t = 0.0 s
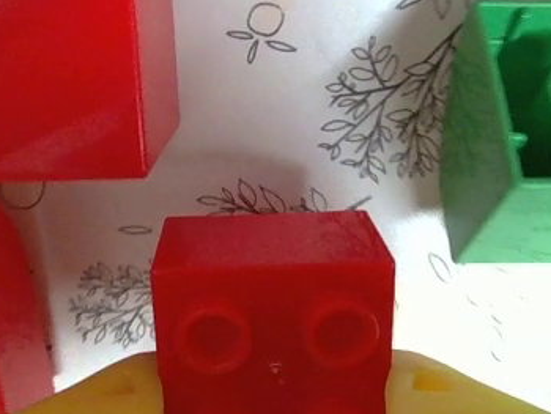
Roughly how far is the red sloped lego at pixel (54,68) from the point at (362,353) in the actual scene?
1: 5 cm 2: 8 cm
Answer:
1
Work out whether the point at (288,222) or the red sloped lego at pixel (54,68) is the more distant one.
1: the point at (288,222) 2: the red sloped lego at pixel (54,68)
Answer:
1
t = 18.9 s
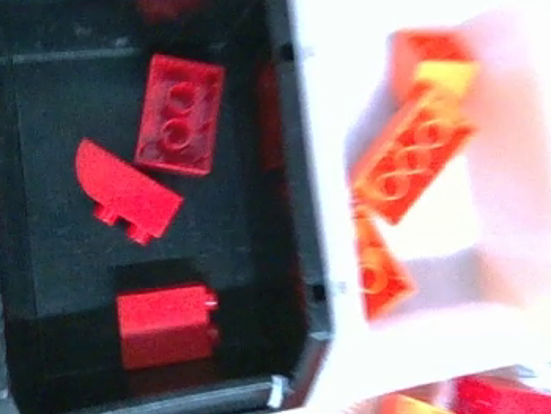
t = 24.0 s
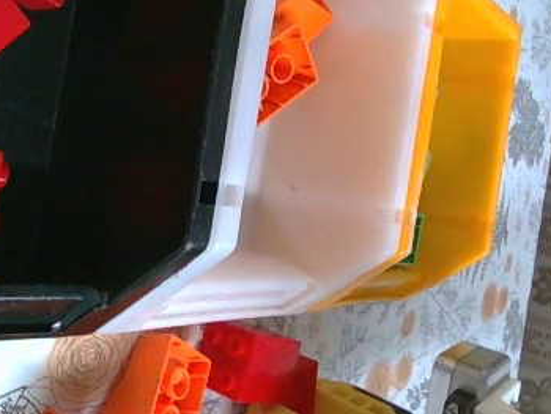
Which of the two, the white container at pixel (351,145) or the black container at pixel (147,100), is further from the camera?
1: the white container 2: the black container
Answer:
1
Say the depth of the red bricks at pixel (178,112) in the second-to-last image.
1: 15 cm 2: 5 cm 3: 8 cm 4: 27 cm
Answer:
4
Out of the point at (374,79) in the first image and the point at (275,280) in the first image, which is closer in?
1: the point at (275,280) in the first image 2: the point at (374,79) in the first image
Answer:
1
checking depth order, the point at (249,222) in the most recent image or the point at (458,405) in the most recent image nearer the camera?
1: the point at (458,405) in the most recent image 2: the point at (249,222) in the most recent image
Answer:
1
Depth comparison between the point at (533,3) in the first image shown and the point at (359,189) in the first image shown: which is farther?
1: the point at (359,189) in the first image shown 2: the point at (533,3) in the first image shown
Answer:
1
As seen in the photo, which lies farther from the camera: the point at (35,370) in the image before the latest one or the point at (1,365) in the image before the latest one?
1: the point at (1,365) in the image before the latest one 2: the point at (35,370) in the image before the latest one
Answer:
2
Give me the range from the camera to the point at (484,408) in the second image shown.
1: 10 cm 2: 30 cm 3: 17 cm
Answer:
2
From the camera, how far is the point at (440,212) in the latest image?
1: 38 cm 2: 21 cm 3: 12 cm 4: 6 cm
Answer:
1
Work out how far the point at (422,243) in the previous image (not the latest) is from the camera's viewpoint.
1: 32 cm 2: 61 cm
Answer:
1
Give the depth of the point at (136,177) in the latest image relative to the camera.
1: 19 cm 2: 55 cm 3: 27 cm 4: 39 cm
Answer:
1
